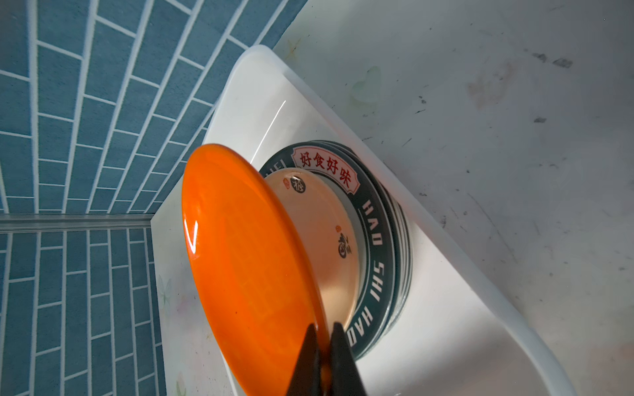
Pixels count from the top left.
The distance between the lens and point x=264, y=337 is 142mm.
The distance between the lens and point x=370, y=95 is 219mm.
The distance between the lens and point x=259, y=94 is 258mm.
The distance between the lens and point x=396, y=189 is 126mm.
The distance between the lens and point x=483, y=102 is 162mm.
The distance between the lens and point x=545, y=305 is 139mm.
